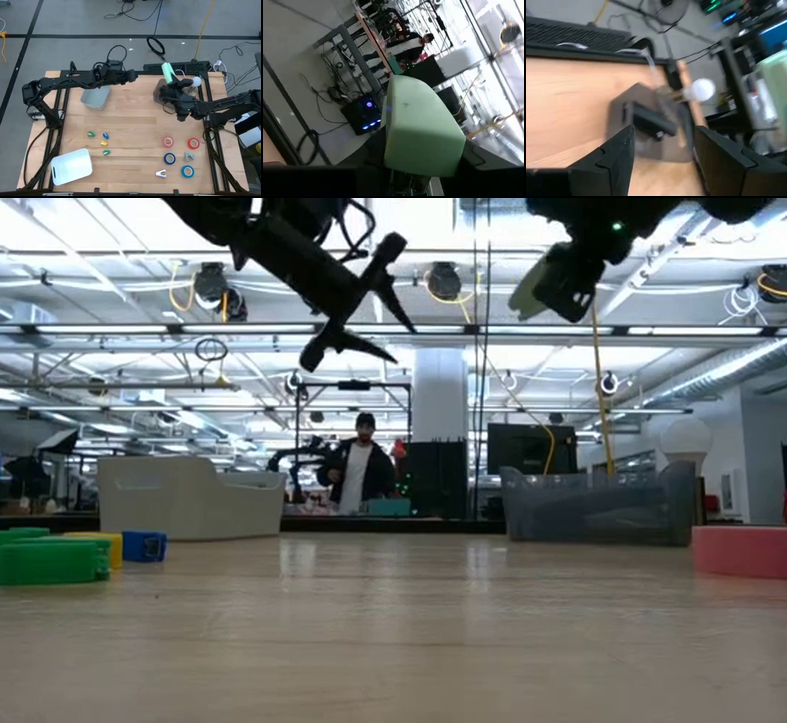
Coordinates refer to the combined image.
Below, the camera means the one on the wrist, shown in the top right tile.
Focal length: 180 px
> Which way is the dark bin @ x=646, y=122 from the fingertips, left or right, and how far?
left: 1.3 cm
